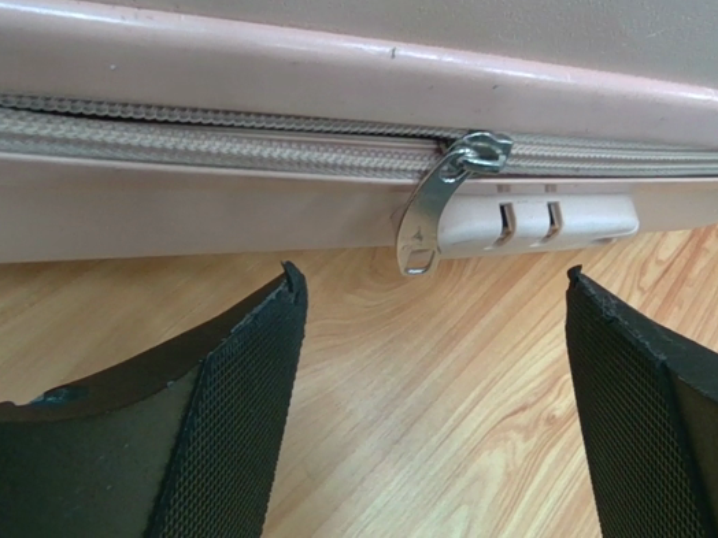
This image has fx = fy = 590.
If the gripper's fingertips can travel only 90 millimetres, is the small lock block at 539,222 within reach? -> yes
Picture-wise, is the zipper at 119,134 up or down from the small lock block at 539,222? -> up
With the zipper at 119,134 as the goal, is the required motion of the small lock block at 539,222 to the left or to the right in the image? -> left
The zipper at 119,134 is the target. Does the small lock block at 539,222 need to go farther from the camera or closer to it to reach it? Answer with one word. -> closer
